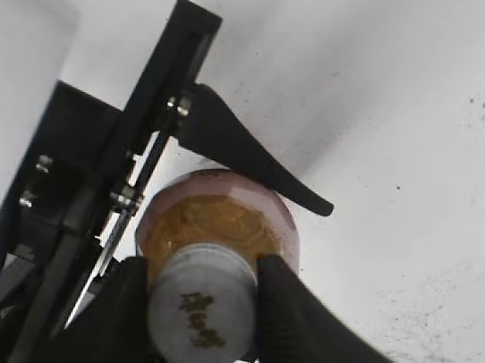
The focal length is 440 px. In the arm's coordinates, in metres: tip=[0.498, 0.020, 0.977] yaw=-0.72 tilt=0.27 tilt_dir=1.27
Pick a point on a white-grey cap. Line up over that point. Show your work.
White-grey cap: at (202, 308)
Where the gripper would land: (204, 290)
Offset right in the picture ≈ 0.001 m
Offset up in the picture ≈ 0.001 m
Picture right, in the arm's axes = (cos(yaw), sin(yaw)) = (cos(-0.72), sin(-0.72)) = (0.752, -0.659)
Picture up, in the arm's axes = (-sin(yaw), cos(yaw)) = (0.659, 0.752)
Move = offset right × picture right + offset up × picture up = 0.001 × (0.752, -0.659) + 0.001 × (0.659, 0.752) = (0.001, 0.000) m
Target = tip + move = (0.498, 0.020) + (0.001, 0.000) = (0.499, 0.020) m
Distance to move = √(0.001² + 0.000²) = 0.001 m
Already lined up (within 0.02 m)? 0.001 < 0.02, so yes
